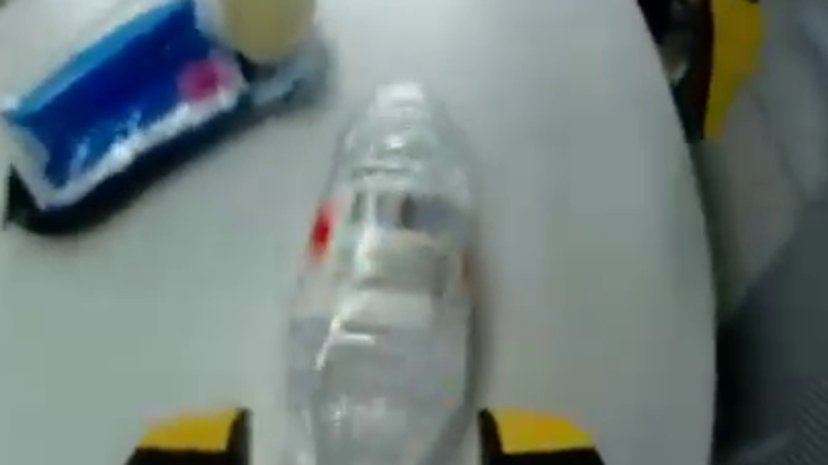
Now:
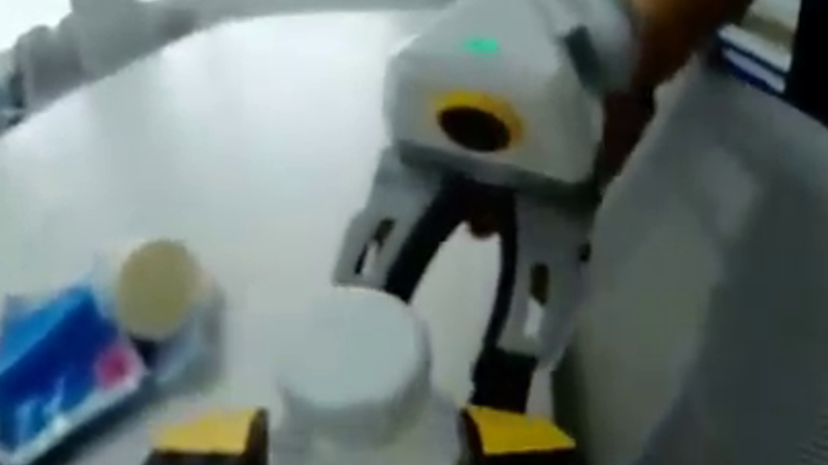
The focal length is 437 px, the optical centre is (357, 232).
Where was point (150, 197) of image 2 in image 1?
out of view
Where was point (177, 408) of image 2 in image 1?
[276, 133]
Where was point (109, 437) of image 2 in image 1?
[186, 168]
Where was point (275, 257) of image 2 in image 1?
[389, 11]
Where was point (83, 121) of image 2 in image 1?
out of view
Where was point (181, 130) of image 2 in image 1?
out of view
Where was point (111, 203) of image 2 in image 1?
out of view
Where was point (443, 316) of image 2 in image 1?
[575, 77]
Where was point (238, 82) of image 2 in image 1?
out of view
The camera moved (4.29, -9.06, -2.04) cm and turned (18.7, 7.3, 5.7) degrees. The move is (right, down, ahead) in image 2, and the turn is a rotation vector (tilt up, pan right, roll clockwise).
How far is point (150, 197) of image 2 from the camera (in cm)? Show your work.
Match in image 1: out of view, so can't triangulate
Depth by eye ≈ 50.0 cm
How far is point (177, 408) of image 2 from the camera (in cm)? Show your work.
Match in image 1: (276, 133)
Lens distortion: too large to triangulate
Depth by eye ≈ 26.2 cm
